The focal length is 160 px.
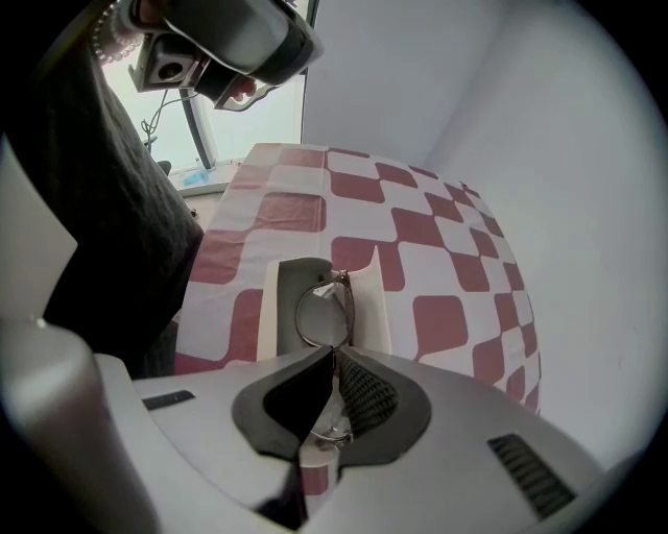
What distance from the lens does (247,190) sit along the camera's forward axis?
7.53 inches

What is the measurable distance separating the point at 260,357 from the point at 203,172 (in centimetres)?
189.2

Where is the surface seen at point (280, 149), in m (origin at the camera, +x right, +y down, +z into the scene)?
(-0.105, -0.222, 0.248)

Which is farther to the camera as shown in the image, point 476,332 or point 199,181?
point 199,181

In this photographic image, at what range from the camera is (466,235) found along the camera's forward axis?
0.779 feet

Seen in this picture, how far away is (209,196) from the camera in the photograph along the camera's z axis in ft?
3.598

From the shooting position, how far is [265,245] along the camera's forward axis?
16.1 cm

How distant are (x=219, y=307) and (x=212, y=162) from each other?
1858mm

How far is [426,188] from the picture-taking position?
0.905 ft

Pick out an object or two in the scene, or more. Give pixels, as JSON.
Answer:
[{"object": "thin-framed glasses", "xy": [321, 313]}, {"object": "open cream glasses case", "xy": [273, 302]}]

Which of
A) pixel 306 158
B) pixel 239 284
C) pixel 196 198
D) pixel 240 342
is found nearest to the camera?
pixel 240 342

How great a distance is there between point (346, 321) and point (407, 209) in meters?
0.198

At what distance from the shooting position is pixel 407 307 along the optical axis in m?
0.158

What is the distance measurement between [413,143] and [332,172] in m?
1.267

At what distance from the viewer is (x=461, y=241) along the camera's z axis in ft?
0.744

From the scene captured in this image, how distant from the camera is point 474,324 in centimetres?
16.4

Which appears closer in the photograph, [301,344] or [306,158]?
[301,344]

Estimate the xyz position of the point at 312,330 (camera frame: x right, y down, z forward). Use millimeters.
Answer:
(-21, 56, 133)
